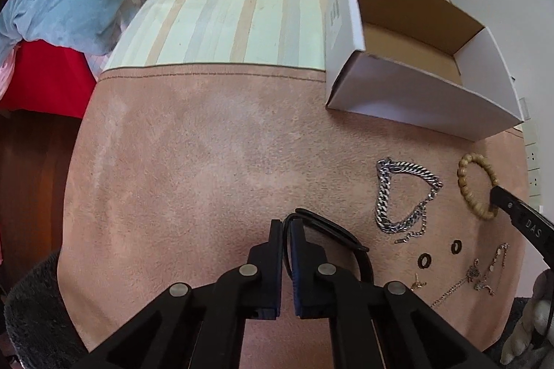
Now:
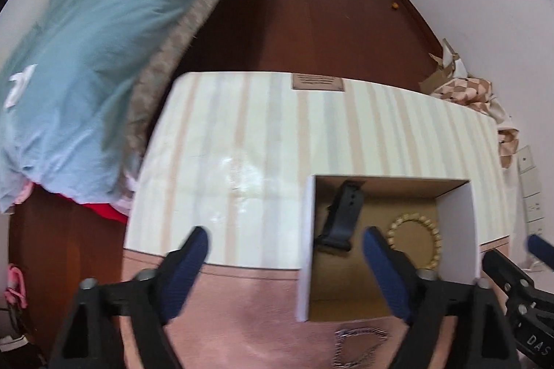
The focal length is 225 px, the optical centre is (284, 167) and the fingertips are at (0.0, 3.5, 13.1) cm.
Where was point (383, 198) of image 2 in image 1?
[405, 35]
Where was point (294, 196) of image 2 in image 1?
[316, 11]
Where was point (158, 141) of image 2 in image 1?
out of view
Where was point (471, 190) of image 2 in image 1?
[489, 35]
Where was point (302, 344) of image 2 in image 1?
[331, 177]
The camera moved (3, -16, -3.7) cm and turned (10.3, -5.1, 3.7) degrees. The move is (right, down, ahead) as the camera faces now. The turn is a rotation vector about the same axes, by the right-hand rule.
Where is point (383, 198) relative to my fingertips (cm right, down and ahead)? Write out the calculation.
In image 1: (405, 35)
Lens distortion: too large to triangulate
Estimated depth ≈ 23.7 cm
Right of the camera ≈ 11.3 cm
Down from the camera ≈ 3.6 cm
From the fingertips = (right, down, depth) − fingertips = (11.3, 3.6, 23.7) − (0.0, 3.5, 13.1) = (11.3, 0.1, 10.6) cm
Between the fingers? no
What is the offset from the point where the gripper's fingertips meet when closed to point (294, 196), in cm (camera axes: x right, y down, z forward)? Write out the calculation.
In image 1: (316, 11)
Lens distortion: too large to triangulate
Estimated depth ≈ 25.0 cm
Right of the camera = (x − centre x) × depth ÷ focal length = (294 − 284) × 25.0 ÷ 225 = 1.1 cm
Down from the camera = (y − centre y) × depth ÷ focal length = (196 − 167) × 25.0 ÷ 225 = 3.2 cm
From the fingertips = (right, down, depth) − fingertips = (1.1, 3.2, 25.0) − (0.0, 3.5, 13.1) = (1.1, -0.3, 11.9) cm
Between the fingers? no
